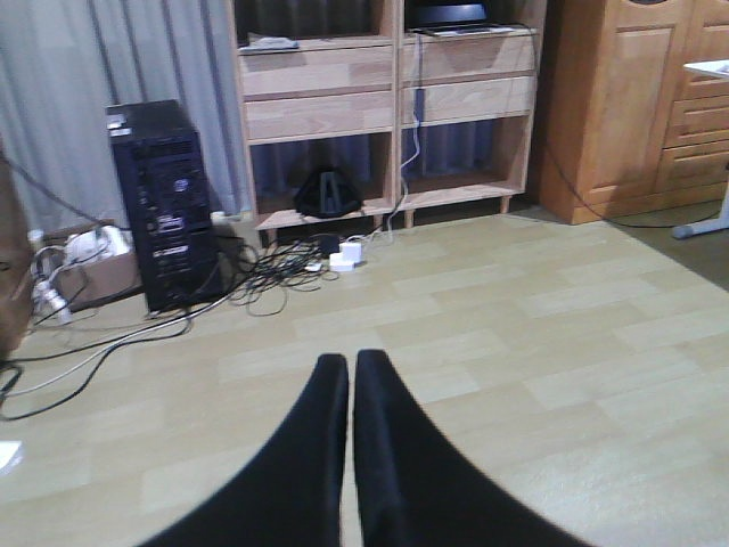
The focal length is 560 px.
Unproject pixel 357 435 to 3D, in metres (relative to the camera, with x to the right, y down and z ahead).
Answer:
(0.001, 0.034, 0.102)

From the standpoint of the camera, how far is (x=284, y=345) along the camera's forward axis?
168.4 cm

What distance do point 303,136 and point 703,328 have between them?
1.434 meters

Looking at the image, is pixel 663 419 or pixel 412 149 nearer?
pixel 663 419

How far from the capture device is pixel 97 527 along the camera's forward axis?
1154 mm

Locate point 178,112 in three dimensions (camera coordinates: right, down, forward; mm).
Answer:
(-579, -459, 1892)

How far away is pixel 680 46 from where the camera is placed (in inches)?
84.49

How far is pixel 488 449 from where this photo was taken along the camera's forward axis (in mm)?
1297

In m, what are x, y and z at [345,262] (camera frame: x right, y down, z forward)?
(-0.021, 0.050, 2.112)

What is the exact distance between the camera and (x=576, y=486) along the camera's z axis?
3.931 feet

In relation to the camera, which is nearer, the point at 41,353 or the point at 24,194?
the point at 41,353

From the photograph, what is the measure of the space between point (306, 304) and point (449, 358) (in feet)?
1.739

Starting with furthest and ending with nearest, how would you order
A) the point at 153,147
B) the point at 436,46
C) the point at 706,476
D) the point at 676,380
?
the point at 436,46 > the point at 153,147 > the point at 676,380 > the point at 706,476

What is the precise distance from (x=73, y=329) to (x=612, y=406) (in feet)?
5.219

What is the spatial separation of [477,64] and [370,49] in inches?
16.85

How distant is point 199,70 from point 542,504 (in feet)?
6.442

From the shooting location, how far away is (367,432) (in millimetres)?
90

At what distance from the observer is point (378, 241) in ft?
7.589

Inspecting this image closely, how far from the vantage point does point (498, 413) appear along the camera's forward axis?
1.402 metres

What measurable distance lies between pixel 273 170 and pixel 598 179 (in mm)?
1361

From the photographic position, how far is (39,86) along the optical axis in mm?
2144

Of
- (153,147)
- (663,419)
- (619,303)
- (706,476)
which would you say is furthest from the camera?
(619,303)

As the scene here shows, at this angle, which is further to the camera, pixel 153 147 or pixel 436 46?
pixel 436 46
